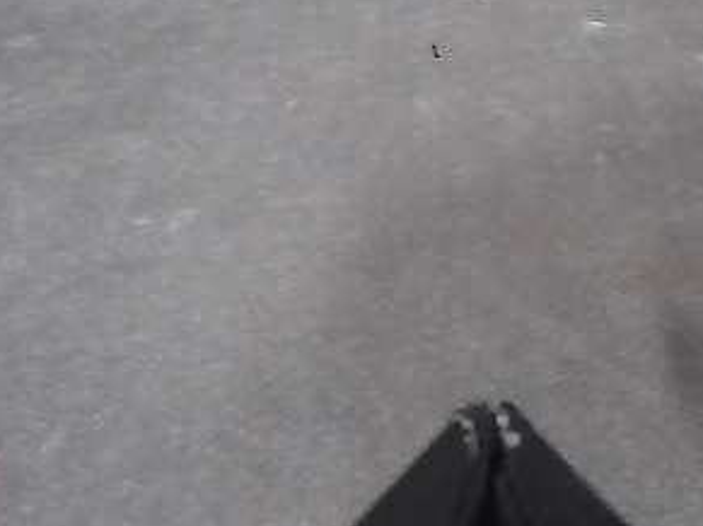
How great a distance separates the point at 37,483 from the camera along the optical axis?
31.7cm

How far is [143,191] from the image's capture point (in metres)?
0.444

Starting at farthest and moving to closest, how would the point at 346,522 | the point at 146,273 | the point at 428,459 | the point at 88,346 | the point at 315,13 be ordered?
the point at 315,13 > the point at 146,273 > the point at 88,346 > the point at 346,522 > the point at 428,459

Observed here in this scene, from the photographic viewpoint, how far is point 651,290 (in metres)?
0.341

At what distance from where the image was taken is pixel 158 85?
52.7 centimetres

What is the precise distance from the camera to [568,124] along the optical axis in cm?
43.8

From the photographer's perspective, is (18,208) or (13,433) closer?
(13,433)

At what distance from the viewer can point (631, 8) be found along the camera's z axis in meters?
0.523

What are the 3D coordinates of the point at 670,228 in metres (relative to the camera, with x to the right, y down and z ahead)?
(0.109, -0.012, 0.367)

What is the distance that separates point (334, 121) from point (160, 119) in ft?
0.265

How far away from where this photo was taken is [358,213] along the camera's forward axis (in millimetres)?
406

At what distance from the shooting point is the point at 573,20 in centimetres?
52.2

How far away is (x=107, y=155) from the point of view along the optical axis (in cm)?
47.4

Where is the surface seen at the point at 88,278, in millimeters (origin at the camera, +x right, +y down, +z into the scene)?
(-91, 5, 398)

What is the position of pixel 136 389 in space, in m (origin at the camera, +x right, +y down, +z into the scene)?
(-0.064, 0.038, 0.344)

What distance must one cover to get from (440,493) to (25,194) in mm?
380

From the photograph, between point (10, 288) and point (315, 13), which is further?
point (315, 13)

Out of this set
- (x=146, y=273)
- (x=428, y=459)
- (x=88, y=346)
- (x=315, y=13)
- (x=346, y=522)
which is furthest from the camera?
(x=315, y=13)

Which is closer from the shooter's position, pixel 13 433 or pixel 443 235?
pixel 13 433

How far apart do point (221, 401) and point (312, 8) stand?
0.304 metres

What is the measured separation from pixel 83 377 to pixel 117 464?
0.144ft

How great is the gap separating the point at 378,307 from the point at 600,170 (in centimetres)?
10.9

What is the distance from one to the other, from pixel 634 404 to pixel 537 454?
0.197 m
